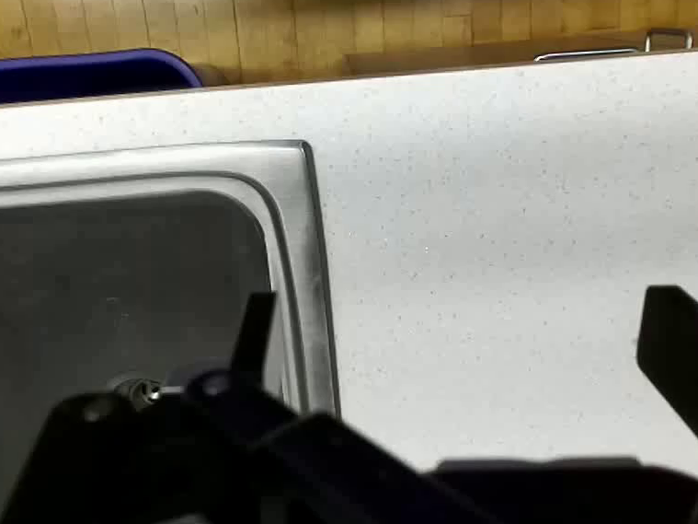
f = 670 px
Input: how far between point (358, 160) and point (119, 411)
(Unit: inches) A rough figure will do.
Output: Around 18 inches, point to point.
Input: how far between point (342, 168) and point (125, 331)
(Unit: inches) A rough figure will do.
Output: Around 13 inches, point to point.
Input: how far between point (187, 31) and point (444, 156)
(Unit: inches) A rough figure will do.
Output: Around 37 inches, point to point.
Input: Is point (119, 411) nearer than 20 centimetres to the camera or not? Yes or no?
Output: Yes
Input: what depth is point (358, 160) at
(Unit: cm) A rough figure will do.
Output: About 54 centimetres from the camera.
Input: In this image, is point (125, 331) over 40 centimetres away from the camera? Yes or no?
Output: Yes
